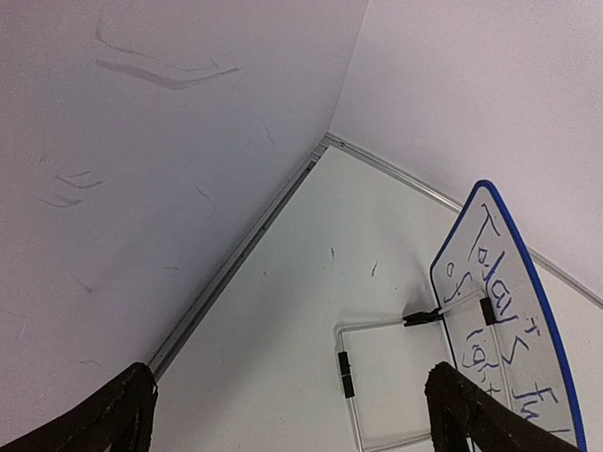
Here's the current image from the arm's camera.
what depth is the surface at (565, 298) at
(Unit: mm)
Approximately 452 millimetres.
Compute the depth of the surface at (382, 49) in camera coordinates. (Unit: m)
I'd estimate 0.442 metres.
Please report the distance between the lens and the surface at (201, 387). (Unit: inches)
12.1 inches, roughly.
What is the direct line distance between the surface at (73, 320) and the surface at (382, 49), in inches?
I'd say 20.3 inches.
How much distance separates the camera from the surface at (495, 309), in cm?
Maybe 25.3 centimetres.
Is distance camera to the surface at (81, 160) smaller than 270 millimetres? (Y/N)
Y
